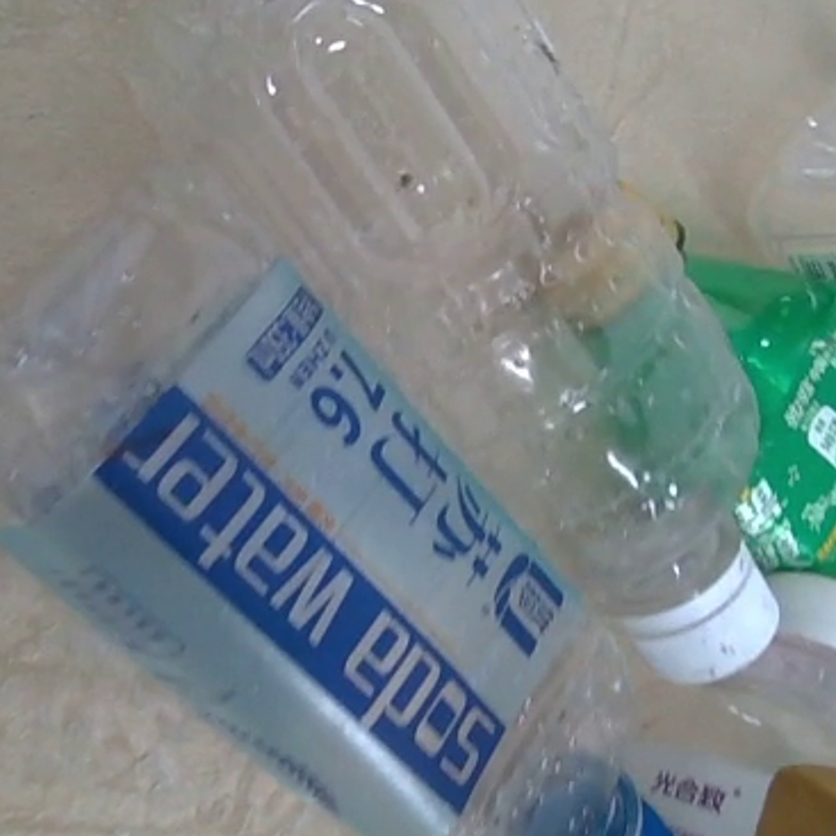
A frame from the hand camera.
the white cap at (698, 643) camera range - 17cm
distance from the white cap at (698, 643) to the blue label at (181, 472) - 12cm
